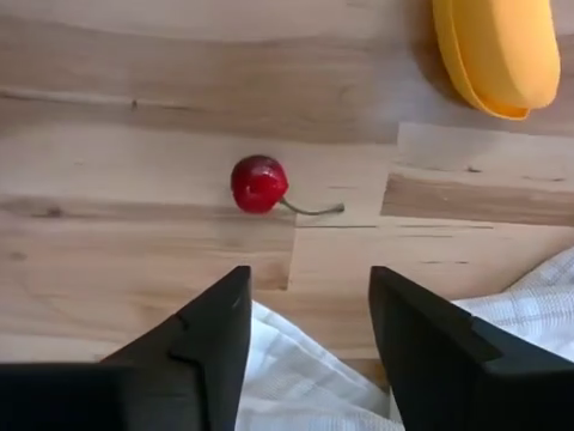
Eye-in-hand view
<question>With zero at the image's left edge, would a horizontal ruler reading at the yellow banana exceed one at the small red cherry at (x=260, y=186)?</question>
<answer>yes</answer>
<question>Suppose a pointer is wrongly resting on the small red cherry at (x=260, y=186) instead of the yellow banana. To fix it, should it slide right or left in the picture?</question>
<answer>right</answer>
